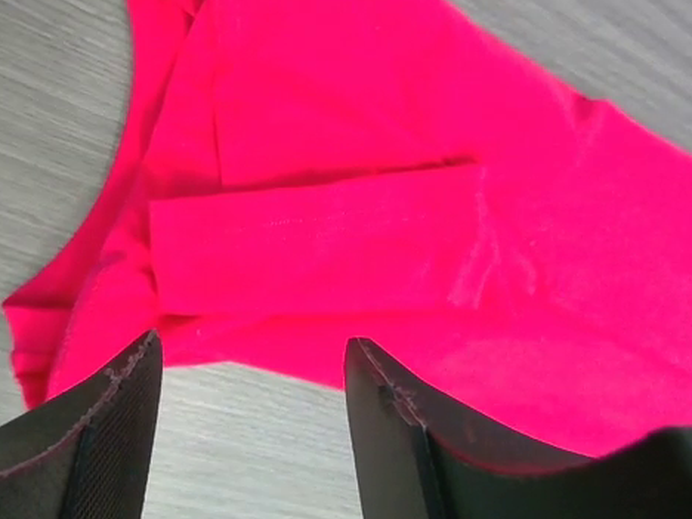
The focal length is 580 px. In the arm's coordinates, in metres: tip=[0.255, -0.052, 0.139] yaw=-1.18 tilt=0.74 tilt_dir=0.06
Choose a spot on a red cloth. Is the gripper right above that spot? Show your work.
Red cloth: pixel (346, 166)
Where the gripper would land: (186, 272)
Error right in the image ~ 0.077 m
Error up in the image ~ 0.046 m
Image right, in the arm's axes = (cos(yaw), sin(yaw)) = (cos(-1.18), sin(-1.18)) = (0.381, -0.925)
Image up, in the arm's axes = (-sin(yaw), cos(yaw)) = (0.925, 0.381)
Move = error right * image right + error up * image up = 0.077 * (0.381, -0.925) + 0.046 * (0.925, 0.381) = (0.072, -0.054) m
Goal = tip + move = (0.255, -0.052) + (0.072, -0.054) = (0.327, -0.106) m
Length of the move = sqrt(0.072**2 + (-0.054)**2) = 0.090 m
Lined up (within 0.02 m)? 0.090 >= 0.02, so no
